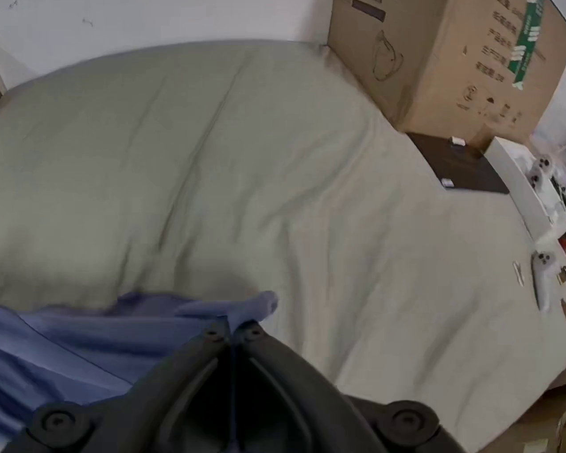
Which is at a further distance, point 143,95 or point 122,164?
point 143,95

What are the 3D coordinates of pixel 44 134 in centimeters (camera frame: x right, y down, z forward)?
(-53.4, -21.2, 36.6)

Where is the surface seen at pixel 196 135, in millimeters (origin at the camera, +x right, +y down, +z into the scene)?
(-145, -158, 397)

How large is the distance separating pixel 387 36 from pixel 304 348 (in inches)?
25.69

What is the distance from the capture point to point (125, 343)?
0.157 meters

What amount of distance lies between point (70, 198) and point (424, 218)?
0.558m

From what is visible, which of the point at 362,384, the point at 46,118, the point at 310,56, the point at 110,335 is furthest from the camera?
the point at 310,56

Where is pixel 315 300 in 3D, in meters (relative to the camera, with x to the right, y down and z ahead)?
(0.037, 0.081, 0.272)

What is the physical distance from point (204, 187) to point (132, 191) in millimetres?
109

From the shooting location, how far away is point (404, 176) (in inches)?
16.23

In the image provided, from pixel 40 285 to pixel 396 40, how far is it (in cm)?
79.2

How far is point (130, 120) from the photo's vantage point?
40.9 cm

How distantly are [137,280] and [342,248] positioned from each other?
0.248 metres

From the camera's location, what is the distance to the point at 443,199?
1.309ft

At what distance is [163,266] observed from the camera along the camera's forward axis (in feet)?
0.864

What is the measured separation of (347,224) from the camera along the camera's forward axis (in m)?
0.336

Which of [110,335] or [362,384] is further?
[362,384]

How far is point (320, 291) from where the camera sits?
279mm

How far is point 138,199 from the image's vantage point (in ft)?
1.012

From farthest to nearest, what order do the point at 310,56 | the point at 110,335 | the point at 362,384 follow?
the point at 310,56, the point at 362,384, the point at 110,335

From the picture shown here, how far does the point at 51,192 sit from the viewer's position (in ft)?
0.948

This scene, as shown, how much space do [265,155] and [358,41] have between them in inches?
21.27
